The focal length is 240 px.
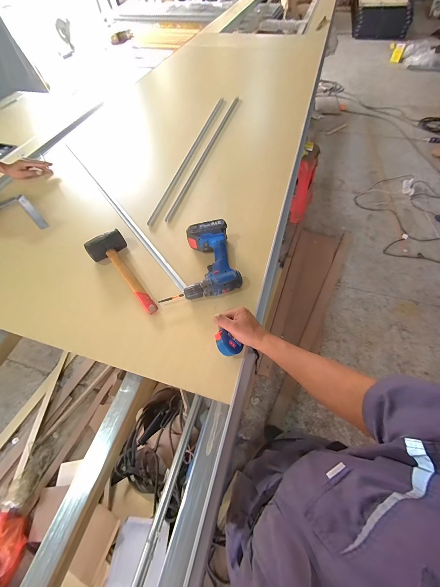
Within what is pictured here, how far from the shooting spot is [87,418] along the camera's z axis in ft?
4.587

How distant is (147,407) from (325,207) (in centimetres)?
221.5

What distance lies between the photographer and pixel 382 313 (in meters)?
1.689

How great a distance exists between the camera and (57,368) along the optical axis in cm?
157.2

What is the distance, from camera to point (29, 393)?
1.539 metres

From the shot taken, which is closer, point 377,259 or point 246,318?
point 246,318

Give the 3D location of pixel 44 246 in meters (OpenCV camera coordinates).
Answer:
(-0.580, -0.154, 0.790)

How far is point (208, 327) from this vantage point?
2.024 feet

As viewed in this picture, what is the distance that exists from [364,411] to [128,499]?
1.295m

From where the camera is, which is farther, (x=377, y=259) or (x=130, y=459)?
(x=377, y=259)

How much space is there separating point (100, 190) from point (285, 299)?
51.91 inches

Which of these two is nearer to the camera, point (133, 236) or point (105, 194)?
point (133, 236)

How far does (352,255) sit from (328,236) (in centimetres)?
24.6

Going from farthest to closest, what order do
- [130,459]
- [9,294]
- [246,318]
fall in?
1. [130,459]
2. [9,294]
3. [246,318]

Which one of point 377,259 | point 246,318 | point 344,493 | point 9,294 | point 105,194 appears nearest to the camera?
point 344,493

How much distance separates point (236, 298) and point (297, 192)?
1.656 m

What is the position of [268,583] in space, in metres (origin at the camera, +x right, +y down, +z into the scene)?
(0.054, 0.324, 0.269)

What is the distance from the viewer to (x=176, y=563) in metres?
0.394

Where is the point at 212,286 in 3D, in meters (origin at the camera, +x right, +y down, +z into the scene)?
(-0.019, -0.018, 0.626)

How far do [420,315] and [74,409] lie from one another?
2379mm

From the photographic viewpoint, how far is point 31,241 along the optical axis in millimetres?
803

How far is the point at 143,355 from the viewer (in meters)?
0.581

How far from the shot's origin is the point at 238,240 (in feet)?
2.495
